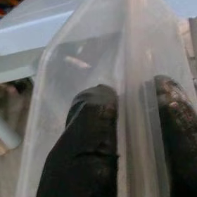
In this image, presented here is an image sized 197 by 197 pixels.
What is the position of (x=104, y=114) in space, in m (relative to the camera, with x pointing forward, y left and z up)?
(0.071, -0.002, -0.004)

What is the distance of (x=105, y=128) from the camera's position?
0.067 metres

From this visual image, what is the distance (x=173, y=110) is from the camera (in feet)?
0.237

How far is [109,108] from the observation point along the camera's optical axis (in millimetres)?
73

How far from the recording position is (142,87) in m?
0.084

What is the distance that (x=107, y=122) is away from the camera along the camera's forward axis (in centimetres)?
6.9

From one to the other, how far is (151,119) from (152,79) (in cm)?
1.5

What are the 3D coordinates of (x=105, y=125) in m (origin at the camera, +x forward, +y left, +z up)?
(0.068, -0.002, -0.006)

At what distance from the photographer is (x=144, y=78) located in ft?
0.283

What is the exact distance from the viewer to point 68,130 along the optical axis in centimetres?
7.1

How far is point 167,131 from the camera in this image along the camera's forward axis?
68 millimetres
